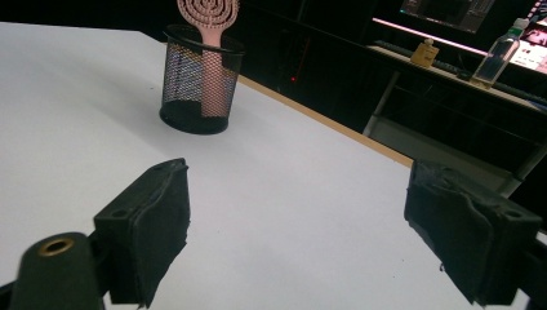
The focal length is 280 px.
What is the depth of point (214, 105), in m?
0.31
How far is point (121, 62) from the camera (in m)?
0.44
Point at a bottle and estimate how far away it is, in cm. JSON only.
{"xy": [503, 48], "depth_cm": 103.7}
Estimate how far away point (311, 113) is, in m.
0.55
